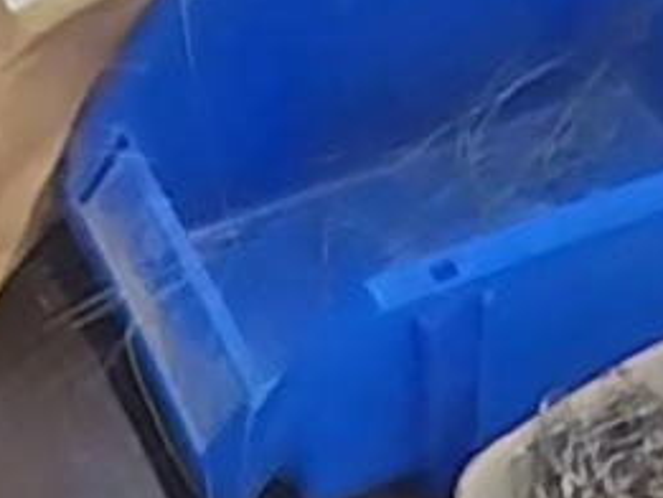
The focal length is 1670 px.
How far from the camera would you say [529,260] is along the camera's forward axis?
1.139 feet

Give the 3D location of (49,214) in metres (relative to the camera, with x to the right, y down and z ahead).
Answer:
(-0.075, -0.009, 0.450)

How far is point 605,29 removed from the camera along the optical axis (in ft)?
1.494

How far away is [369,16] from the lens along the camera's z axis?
0.439 metres

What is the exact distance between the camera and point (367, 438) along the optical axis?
1.235 feet

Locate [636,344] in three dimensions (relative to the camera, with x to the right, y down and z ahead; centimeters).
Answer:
(7.1, 2.2, 38.9)

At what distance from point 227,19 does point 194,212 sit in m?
0.058

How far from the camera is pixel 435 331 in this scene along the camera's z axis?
352 mm

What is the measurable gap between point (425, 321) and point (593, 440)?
0.185 feet

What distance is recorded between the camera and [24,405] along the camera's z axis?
43.1 centimetres

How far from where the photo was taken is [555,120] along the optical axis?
18.46 inches

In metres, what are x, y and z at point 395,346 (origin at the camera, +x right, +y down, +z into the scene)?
(0.013, 0.020, 0.349)

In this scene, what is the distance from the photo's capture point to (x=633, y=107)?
1.536 feet

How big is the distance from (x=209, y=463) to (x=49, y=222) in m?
0.112

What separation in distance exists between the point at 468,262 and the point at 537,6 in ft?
0.431

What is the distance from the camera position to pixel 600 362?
38.7 cm
